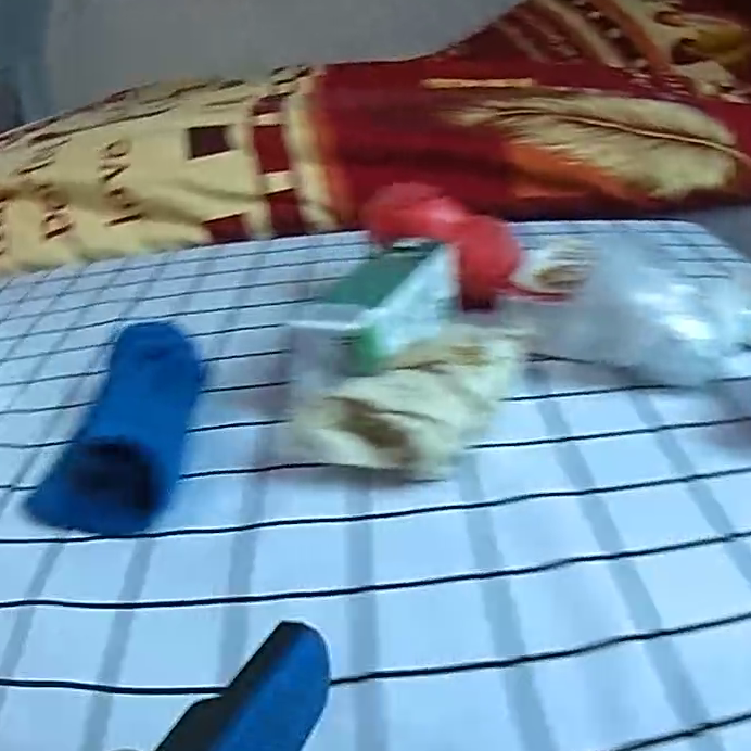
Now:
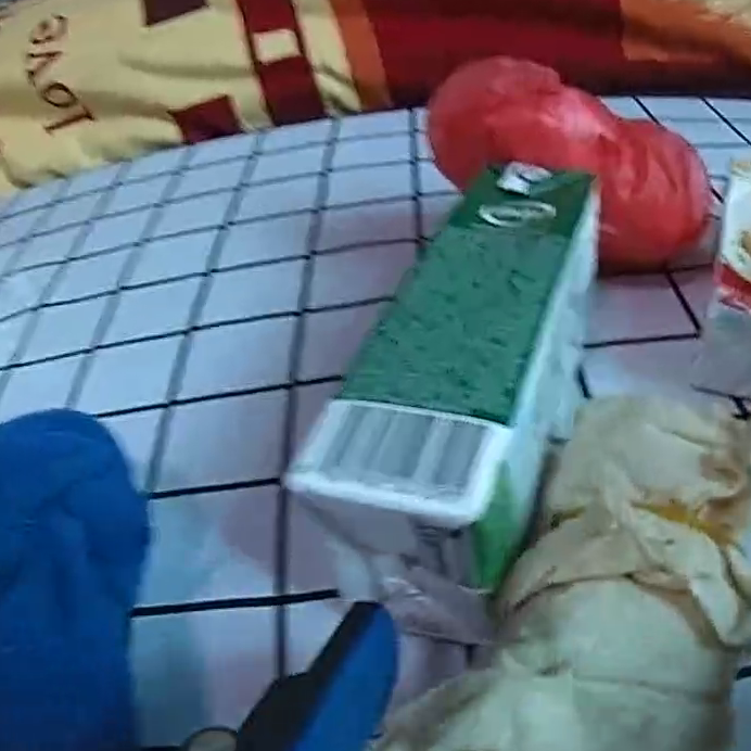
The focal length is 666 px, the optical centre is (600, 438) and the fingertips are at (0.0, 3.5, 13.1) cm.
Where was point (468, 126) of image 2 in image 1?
[380, 215]
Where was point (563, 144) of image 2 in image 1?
[436, 225]
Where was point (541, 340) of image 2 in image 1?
[403, 288]
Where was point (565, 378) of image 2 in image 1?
[425, 329]
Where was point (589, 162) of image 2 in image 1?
[451, 235]
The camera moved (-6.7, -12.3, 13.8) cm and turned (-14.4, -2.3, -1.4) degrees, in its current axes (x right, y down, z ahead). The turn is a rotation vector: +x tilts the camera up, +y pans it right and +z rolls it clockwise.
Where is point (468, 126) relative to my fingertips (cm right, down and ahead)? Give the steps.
Match in image 1: (380, 215)
Lens distortion: noticeable, but triangulation still works here
Without the rotation = (380, 215) rotated by (14.4, 2.3, 1.4) degrees = (391, 6)
Parallax in y = 6 − 126 = -120 px
Pixels from centre = 6 − 438 = -432 px
Depth = (focal length × move down − pixels from centre × move ahead) / parallax = (666 × (-12.3) − (-432) × 13.8) / (-120) = (-8191.8 − (-5961.6)) / (-120) = -2230.2 / (-120) = 18.6 cm
Right of the camera ≈ -4.1 cm
Down from the camera ≈ -9.6 cm
Offset = (right, down, depth) − fingertips = (-4.1, -9.6, 18.6) − (0.0, 3.5, 13.1) = (-4.1, -13.1, 5.5) cm
Between the fingers? no
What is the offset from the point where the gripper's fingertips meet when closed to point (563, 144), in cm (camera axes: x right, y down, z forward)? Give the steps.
Match in image 1: (436, 225)
Lens distortion: noticeable, but triangulation still works here
Without the rotation = (436, 225) rotated by (14.4, 2.3, 1.4) degrees = (454, 19)
Parallax in y = 19 − 144 = -125 px
Pixels from centre = 19 − 438 = -419 px
Depth = (focal length × move down − pixels from centre × move ahead) / parallax = (666 × (-12.3) − (-419) × 13.8) / (-125) = (-8191.8 − (-5782.2)) / (-125) = -2409.6 / (-125) = 19.3 cm
Right of the camera ≈ -1.1 cm
Down from the camera ≈ -9.2 cm
Offset = (right, down, depth) − fingertips = (-1.1, -9.2, 19.3) − (0.0, 3.5, 13.1) = (-1.1, -12.7, 6.2) cm
Between the fingers? no
